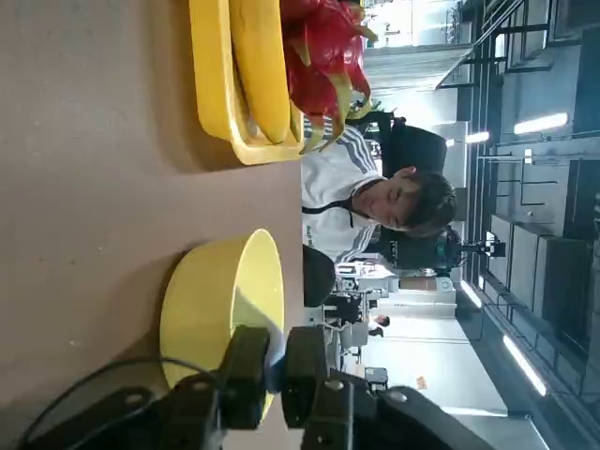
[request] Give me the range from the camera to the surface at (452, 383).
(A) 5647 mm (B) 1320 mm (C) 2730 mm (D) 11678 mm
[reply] (A)
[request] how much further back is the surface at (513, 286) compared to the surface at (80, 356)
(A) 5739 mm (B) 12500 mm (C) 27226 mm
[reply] (A)
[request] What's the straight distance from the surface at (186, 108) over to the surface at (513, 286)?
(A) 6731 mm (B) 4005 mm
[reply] (A)
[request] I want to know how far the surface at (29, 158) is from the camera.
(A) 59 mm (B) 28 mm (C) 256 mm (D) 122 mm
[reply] (D)
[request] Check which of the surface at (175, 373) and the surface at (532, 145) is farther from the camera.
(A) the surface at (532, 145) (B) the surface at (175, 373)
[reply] (A)
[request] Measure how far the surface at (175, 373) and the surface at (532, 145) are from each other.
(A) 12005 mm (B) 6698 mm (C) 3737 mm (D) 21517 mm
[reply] (B)
